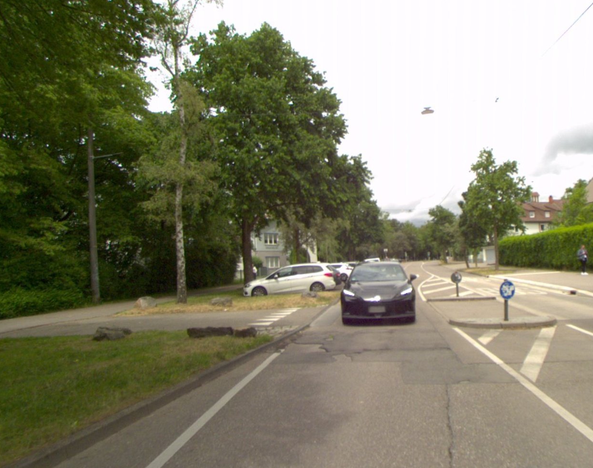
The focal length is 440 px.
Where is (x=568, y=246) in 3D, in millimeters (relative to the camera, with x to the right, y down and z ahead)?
(18152, 803, 26330)

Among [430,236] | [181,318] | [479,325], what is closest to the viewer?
[479,325]

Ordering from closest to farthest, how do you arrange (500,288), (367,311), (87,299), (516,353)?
1. (516,353)
2. (367,311)
3. (87,299)
4. (500,288)

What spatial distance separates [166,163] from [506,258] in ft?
122

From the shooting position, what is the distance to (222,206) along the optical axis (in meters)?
20.8

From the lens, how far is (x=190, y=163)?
20808 mm

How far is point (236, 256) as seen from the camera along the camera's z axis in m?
37.6

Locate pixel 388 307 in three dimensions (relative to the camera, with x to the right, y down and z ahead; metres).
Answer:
(2.34, 1.83, 10.49)

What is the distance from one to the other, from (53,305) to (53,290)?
0.89m

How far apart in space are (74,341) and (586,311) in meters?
14.6

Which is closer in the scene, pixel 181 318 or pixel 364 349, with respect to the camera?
pixel 364 349

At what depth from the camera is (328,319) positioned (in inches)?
484

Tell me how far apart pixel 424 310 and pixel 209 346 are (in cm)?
975

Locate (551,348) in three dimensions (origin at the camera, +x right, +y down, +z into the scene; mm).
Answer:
(5055, 2263, 7779)

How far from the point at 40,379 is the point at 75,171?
22.1m

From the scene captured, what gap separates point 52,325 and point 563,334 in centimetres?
1520

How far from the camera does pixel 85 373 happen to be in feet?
23.6

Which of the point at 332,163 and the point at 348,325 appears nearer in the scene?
the point at 348,325

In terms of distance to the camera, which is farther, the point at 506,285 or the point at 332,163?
the point at 506,285

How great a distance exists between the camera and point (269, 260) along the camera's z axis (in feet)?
210

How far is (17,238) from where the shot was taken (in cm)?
1961

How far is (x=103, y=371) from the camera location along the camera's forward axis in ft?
23.2

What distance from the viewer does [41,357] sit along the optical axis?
30.5 feet
